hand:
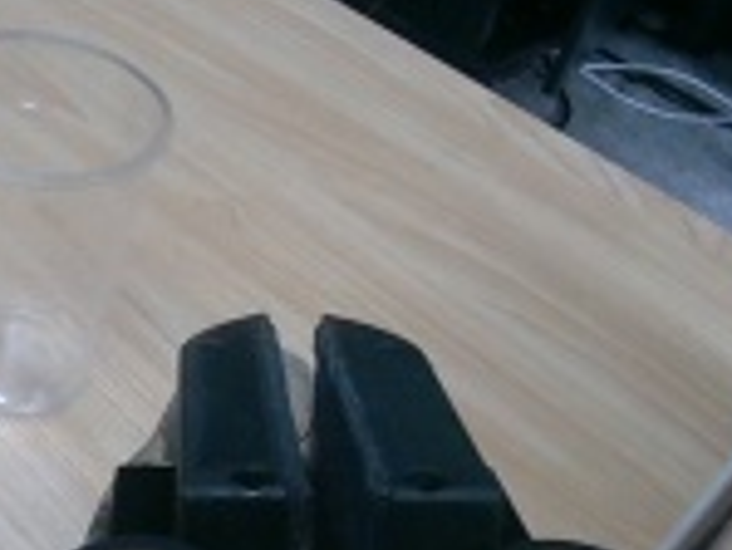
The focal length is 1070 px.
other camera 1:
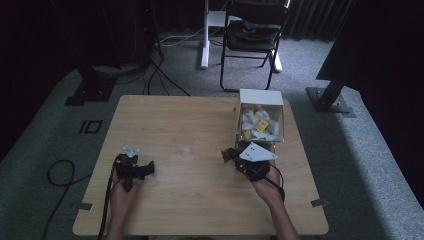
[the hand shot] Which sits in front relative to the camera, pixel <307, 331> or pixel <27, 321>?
pixel <27, 321>
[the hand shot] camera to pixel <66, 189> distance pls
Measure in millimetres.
246
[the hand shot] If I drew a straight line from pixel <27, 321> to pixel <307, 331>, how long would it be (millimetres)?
117
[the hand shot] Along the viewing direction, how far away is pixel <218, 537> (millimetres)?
77
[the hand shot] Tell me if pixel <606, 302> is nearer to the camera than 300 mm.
no
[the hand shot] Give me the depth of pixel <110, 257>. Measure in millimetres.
280
